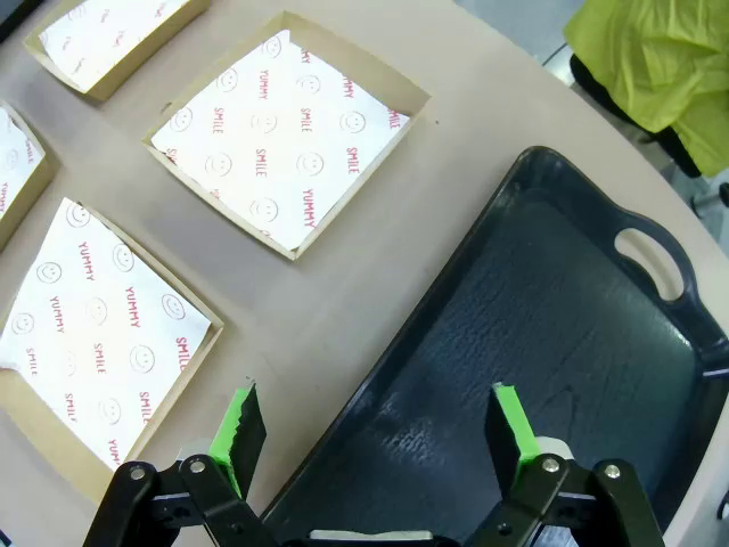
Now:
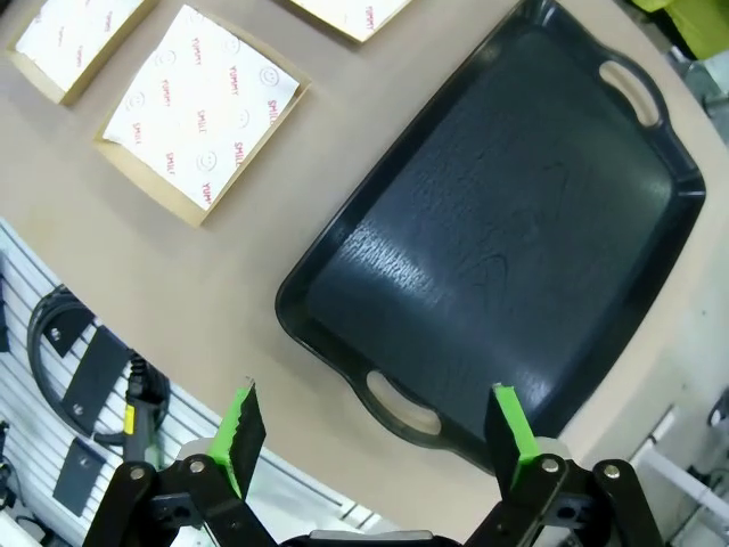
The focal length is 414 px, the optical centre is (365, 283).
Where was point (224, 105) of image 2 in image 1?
[125, 339]
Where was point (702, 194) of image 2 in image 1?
[728, 371]
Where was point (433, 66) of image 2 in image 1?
[398, 276]
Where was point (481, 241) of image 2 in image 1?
[465, 505]
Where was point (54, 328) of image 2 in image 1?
out of view
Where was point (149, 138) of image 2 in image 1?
[45, 370]
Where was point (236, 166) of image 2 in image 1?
[144, 424]
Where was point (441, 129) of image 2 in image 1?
[410, 370]
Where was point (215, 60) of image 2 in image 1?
[109, 277]
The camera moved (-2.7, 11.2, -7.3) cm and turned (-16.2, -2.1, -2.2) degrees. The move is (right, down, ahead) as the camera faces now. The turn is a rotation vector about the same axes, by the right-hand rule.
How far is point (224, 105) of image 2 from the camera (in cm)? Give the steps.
Same point in image 1: (125, 339)
Lens distortion: too large to triangulate
Depth by eye: about 31.0 cm
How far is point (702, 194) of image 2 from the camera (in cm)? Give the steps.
Same point in image 1: (728, 371)
Lens distortion: too large to triangulate
Depth by eye: about 33.5 cm
